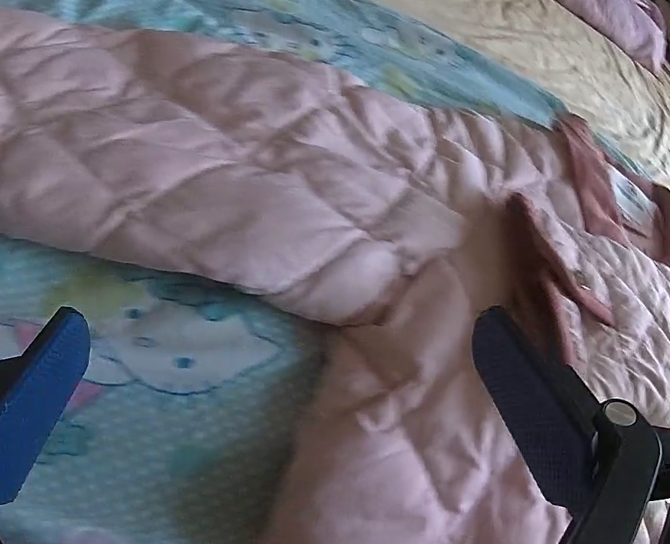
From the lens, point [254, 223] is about 20.7 centimeters away.
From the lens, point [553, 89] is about 56.2 centimeters away.
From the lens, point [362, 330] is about 22.8 centimeters away.
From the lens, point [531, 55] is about 59.7 centimeters away.
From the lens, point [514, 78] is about 46.6 centimeters away.
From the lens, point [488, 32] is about 57.3 centimeters away.
